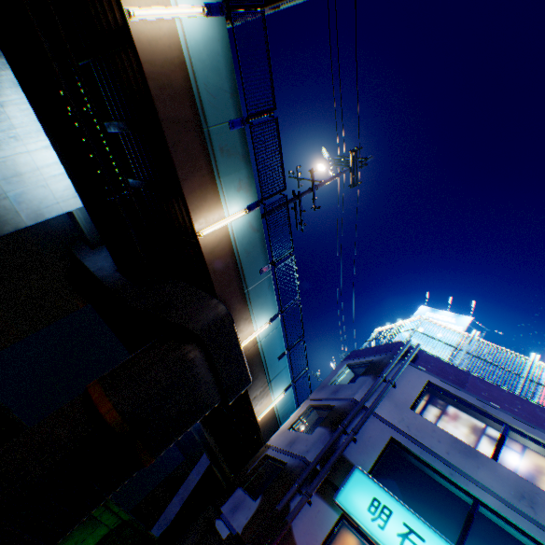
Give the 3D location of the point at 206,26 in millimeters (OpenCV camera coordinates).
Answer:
(-1598, -5951, 7300)

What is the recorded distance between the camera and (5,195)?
12.2m

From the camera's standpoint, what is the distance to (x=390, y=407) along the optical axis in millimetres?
11490

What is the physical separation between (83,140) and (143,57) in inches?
154

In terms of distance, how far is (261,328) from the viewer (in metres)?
12.5

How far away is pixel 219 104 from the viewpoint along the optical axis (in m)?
8.15

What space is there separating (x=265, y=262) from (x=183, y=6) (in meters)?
7.50

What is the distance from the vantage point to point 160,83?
6988 millimetres

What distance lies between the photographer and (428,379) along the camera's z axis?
12220mm

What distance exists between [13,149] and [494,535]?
69.8 feet

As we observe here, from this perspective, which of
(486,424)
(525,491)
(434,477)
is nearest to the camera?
(525,491)

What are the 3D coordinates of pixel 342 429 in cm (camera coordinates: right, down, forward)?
(250, 567, 1071)

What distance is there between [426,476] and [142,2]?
15.3 meters

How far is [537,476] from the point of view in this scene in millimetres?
9600

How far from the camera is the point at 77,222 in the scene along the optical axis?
1461 cm

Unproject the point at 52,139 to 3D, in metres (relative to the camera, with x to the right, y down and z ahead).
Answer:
(-7.16, -4.32, 9.69)

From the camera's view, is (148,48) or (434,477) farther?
(434,477)

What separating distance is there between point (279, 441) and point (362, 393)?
4.20m

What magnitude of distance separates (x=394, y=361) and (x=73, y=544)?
93.4 feet

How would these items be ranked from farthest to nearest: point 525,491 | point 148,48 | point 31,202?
point 31,202 → point 525,491 → point 148,48

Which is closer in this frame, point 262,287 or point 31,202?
point 262,287

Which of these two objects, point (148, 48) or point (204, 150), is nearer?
point (148, 48)

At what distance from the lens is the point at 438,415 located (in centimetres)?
1159
